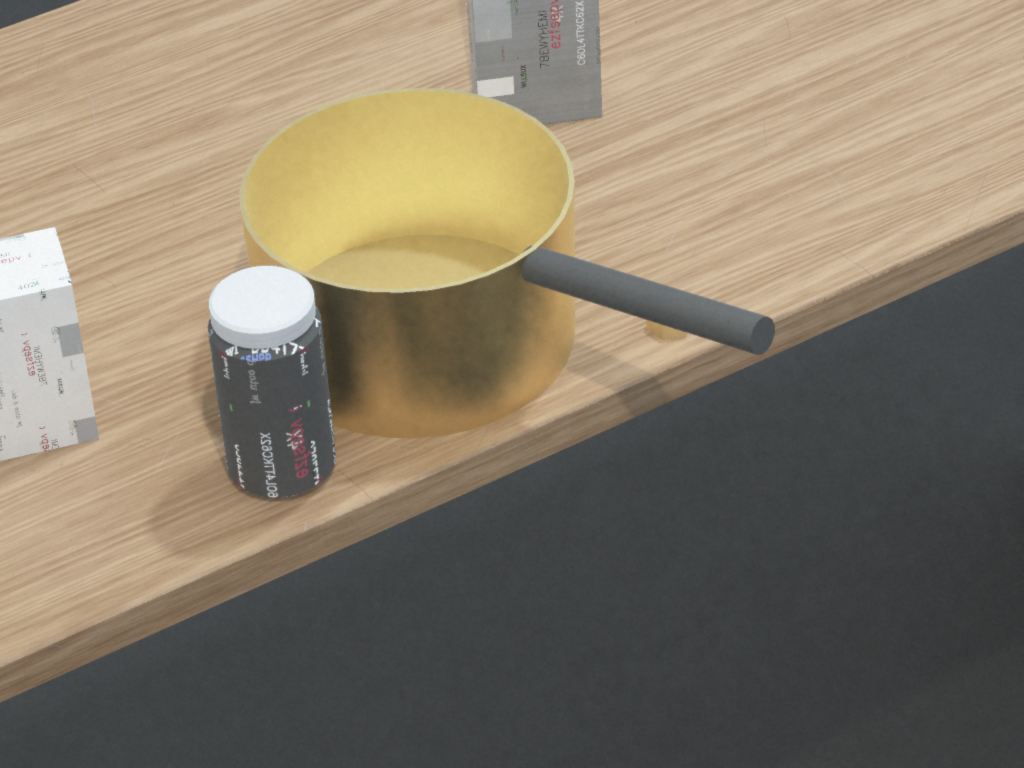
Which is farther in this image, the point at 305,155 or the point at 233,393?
the point at 305,155

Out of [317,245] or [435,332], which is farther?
[317,245]

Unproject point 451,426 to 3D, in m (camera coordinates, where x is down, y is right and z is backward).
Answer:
(0.025, -0.036, -1.845)

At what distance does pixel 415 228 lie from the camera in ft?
6.51

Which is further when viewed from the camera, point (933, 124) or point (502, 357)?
point (933, 124)

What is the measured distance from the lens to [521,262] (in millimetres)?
1791

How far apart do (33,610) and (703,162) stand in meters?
0.56

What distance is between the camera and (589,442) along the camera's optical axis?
3252 mm

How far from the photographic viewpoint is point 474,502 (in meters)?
3.19

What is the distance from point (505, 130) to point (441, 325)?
0.583ft

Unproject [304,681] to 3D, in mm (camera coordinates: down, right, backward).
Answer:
(289, -202, -3009)

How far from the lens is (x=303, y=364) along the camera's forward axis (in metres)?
1.75

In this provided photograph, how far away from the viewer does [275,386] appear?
5.741 feet

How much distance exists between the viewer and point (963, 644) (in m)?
3.01

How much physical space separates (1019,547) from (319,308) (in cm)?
146.4

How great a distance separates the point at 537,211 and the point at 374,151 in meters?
0.11

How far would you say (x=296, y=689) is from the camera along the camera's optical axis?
3.00m

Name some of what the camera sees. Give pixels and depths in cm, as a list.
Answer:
- pot (439, 224): 198.2 cm
